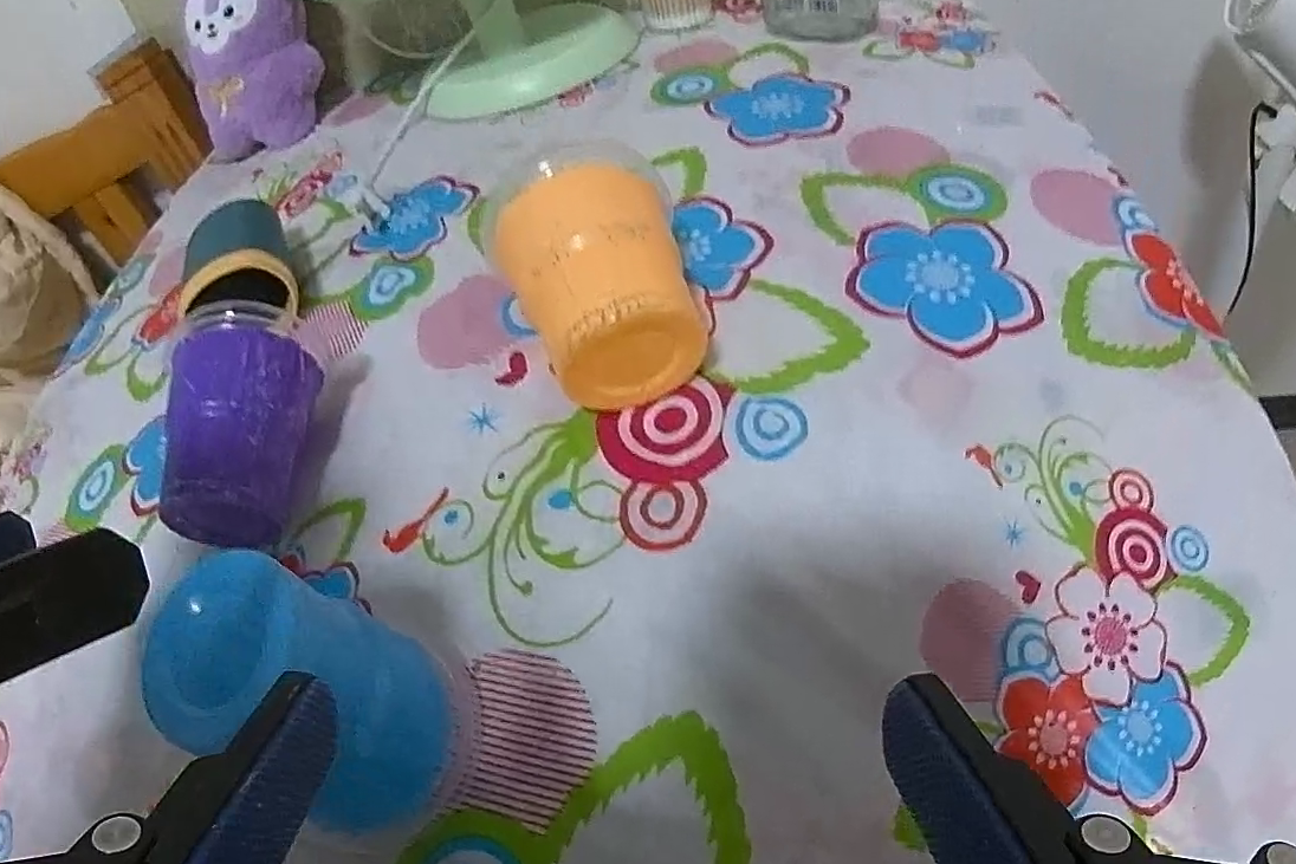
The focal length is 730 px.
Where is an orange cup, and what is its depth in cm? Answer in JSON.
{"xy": [584, 246], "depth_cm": 23.6}
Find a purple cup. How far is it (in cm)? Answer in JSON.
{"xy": [243, 390], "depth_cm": 25.0}
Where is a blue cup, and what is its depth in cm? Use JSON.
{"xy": [243, 619], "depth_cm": 15.4}
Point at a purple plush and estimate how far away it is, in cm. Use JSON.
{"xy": [256, 64], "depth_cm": 48.4}
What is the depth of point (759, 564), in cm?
21.8
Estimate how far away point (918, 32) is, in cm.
40.7
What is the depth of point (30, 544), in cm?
16.5
